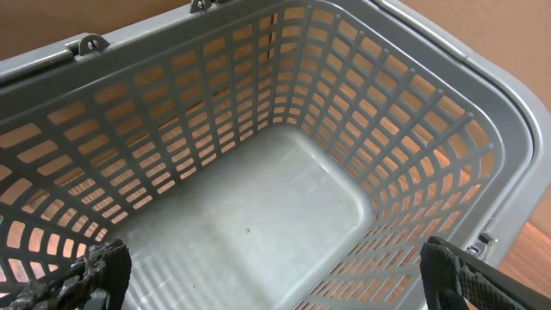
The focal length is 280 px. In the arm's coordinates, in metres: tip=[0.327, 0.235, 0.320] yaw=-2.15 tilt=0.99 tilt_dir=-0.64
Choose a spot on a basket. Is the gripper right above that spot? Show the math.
Basket: pixel (281, 136)
Going straight down, the gripper lands at: (250, 302)
Gap right in the picture ≈ 0.040 m
Gap up in the picture ≈ 0.255 m
Picture right, in the arm's axes = (cos(yaw), sin(yaw)) = (cos(-2.15), sin(-2.15)) = (-0.547, -0.837)
Picture up, in the arm's axes = (-sin(yaw), cos(yaw)) = (0.837, -0.547)
Move = gap right × picture right + gap up × picture up = 0.040 × (-0.547, -0.837) + 0.255 × (0.837, -0.547) = (0.192, -0.173) m
Target = tip + move = (0.327, 0.235) + (0.192, -0.173) = (0.519, 0.062) m
Distance to move = √(0.192² + (-0.173)²) = 0.258 m
Lined up (within 0.02 m)? 0.258 ≥ 0.02, so no
